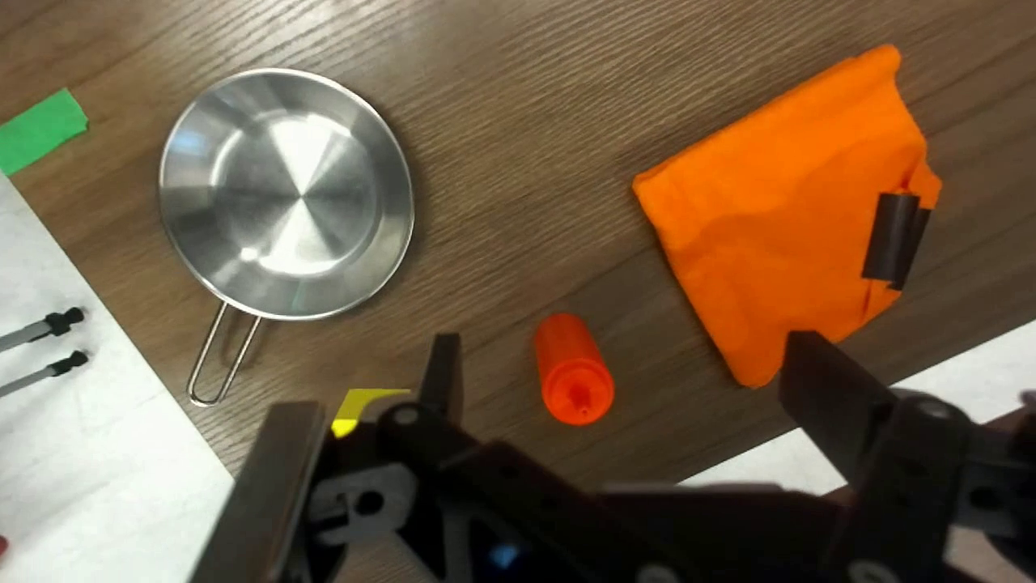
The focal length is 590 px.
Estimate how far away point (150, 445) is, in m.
1.12
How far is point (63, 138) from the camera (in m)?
0.33
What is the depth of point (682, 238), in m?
0.35
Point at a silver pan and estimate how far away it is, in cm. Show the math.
Pixel: (287, 195)
Edges: (174, 244), (414, 208)
Size in the image = sqrt((414 - 174)^2 + (244 - 208)^2) = 243 px
True size ≈ 13.5 cm
Distance from the camera = focal length * true size / size in the image = 590 * 13.5 / 243 = 32.8 cm
